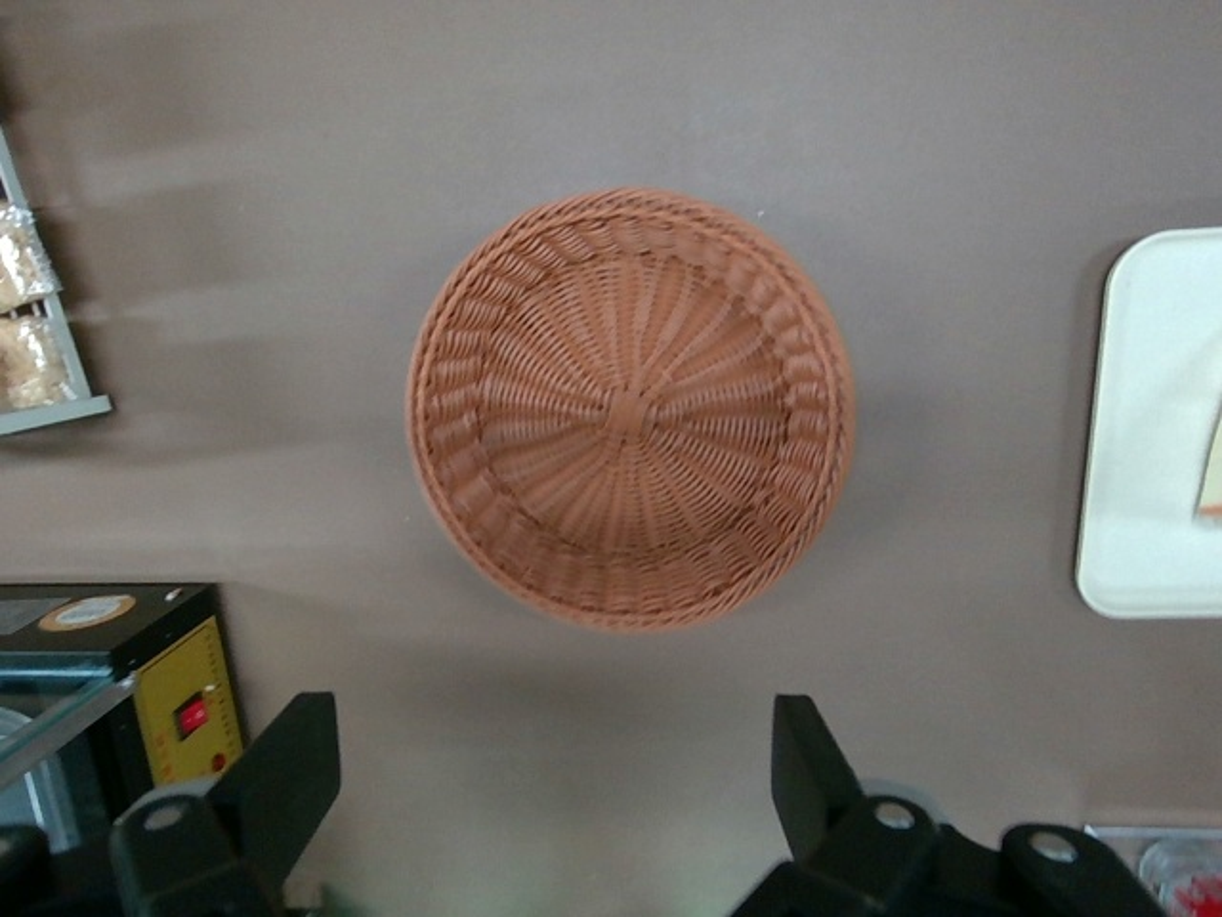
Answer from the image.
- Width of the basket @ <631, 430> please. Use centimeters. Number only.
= 28.8
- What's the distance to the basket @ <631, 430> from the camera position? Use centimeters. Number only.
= 52.7
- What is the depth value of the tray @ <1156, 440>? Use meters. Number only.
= 0.503
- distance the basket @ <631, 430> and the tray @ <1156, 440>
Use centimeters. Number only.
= 36.0
